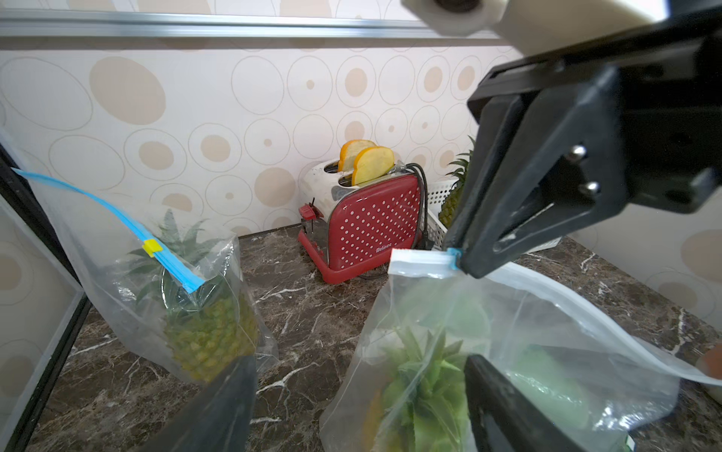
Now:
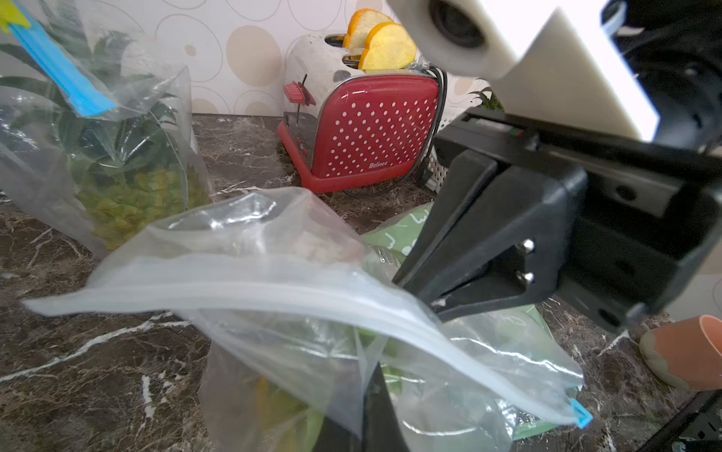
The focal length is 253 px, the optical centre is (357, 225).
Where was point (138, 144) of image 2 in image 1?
[210, 291]
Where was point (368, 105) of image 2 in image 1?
[363, 209]
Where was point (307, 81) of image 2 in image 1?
[315, 202]
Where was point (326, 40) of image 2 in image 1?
[325, 169]
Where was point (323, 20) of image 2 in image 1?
[321, 150]
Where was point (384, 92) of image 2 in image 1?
[374, 196]
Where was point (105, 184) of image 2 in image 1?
[186, 320]
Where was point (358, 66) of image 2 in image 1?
[351, 183]
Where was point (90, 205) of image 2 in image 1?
[175, 337]
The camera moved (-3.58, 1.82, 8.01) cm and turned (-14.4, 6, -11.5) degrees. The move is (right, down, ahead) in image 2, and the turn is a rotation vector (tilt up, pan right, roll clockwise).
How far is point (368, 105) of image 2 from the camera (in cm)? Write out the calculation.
Match in image 1: (363, 209)
Lens distortion: small, but non-square pixels can throw off triangulation
Estimated depth ≈ 37.0 cm
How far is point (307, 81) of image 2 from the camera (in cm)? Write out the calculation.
Match in image 1: (315, 202)
Lens distortion: small, but non-square pixels can throw off triangulation
Estimated depth ≈ 38.0 cm
